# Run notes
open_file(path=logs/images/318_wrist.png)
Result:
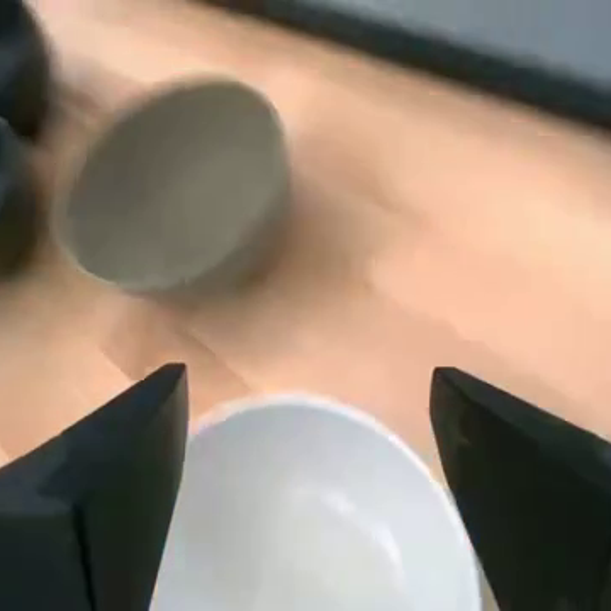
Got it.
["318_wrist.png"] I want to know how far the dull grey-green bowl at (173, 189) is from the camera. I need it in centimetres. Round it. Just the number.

39

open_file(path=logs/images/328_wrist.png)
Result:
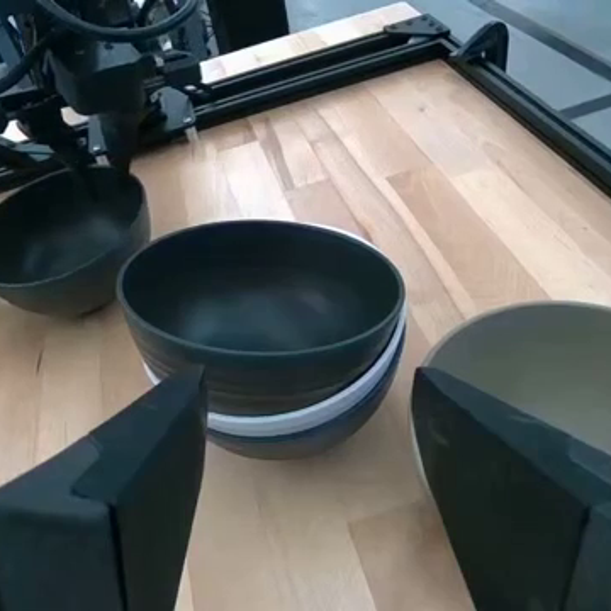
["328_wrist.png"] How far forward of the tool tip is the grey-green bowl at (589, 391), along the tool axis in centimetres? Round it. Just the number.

17

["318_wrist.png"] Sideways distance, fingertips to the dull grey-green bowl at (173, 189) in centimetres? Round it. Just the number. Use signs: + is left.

8

